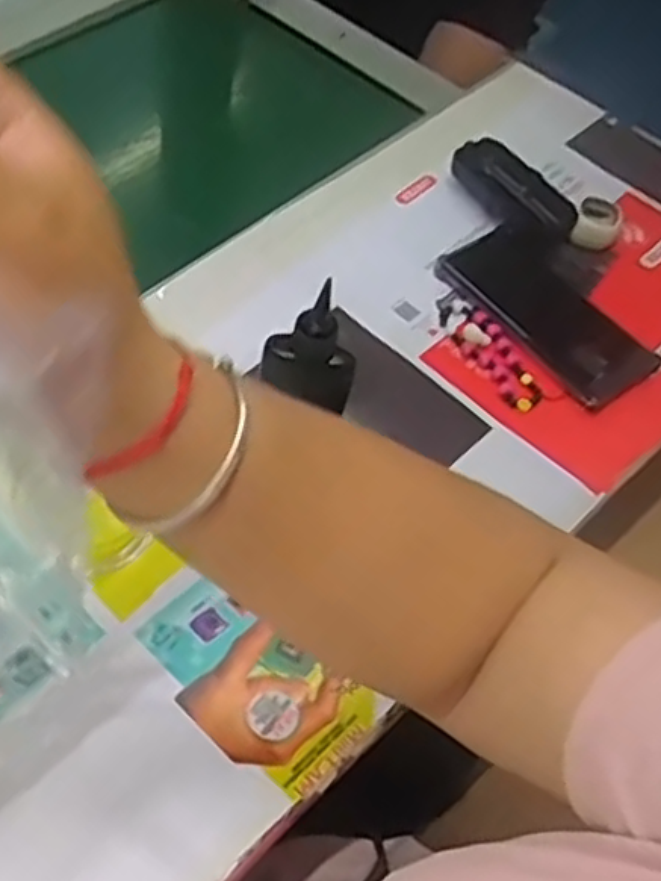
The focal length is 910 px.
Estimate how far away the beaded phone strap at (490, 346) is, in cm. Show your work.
Opposite edges: (440, 299), (539, 404)
Physical span: about 10.5 cm
Span in pixels = sqrt((539 - 440)^2 + (404 - 299)^2) = 144 px
Depth = focal length * physical span / span in pixels = 910 * 10.5 / 144 = 66.4 cm
